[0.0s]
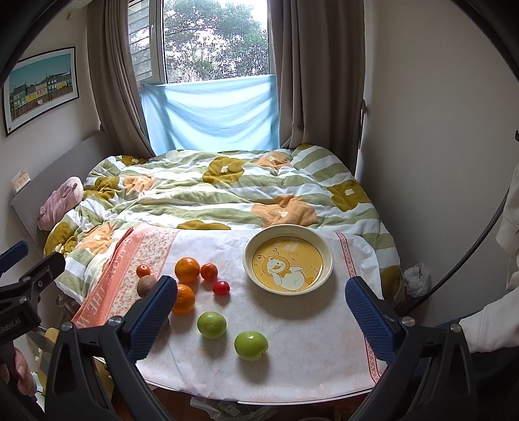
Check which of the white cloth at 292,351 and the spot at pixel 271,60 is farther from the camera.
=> The spot at pixel 271,60
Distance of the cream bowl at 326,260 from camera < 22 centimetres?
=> No
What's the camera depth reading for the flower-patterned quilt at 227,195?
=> 96.8 centimetres
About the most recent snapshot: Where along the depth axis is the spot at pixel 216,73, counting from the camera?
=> 127.4 centimetres
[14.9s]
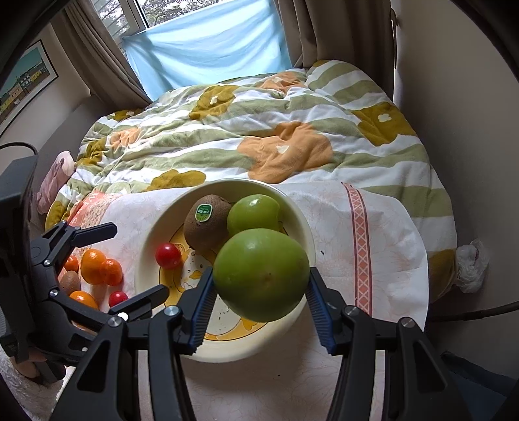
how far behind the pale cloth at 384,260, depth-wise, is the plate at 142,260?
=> 3.5 centimetres
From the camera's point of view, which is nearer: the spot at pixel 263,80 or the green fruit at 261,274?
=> The green fruit at 261,274
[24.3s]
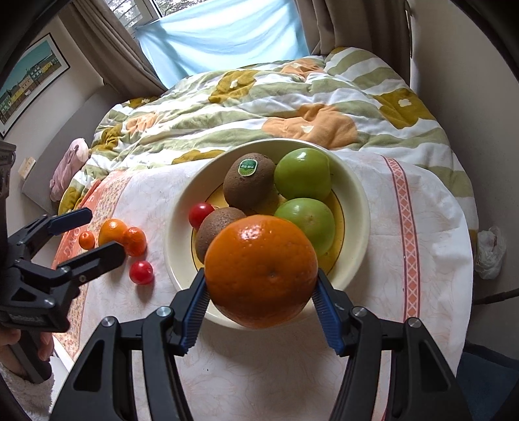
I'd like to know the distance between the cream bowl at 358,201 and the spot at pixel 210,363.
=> 20.0 centimetres
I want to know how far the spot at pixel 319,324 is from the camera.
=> 14.1 centimetres
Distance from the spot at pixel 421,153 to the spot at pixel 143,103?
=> 160.5 centimetres
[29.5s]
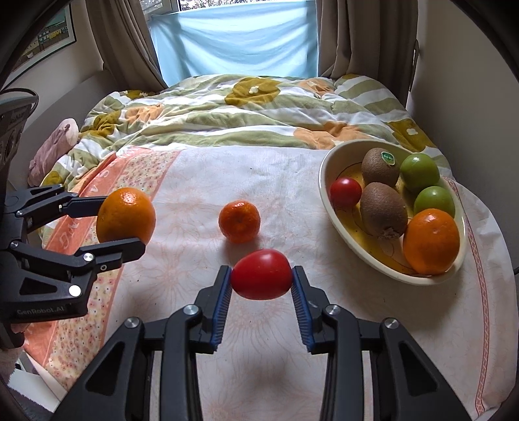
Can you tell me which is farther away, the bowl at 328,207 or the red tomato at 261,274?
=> The bowl
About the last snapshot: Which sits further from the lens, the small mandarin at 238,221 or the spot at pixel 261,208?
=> The spot at pixel 261,208
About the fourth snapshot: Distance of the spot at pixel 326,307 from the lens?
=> 7.6 centimetres
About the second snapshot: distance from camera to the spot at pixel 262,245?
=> 9.1 centimetres
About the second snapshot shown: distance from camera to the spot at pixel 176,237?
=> 23.9 centimetres
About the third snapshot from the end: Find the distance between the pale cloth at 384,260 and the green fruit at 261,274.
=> 15.2 centimetres
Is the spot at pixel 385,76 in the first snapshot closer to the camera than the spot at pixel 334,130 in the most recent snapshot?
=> No
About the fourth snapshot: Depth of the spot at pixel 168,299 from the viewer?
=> 15.9 centimetres
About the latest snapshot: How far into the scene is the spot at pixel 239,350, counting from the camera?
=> 13.0 centimetres
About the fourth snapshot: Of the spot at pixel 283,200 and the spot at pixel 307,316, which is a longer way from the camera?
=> The spot at pixel 283,200
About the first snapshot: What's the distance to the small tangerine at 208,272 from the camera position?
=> 39.7 centimetres
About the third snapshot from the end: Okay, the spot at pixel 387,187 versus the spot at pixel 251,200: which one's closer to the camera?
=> The spot at pixel 251,200
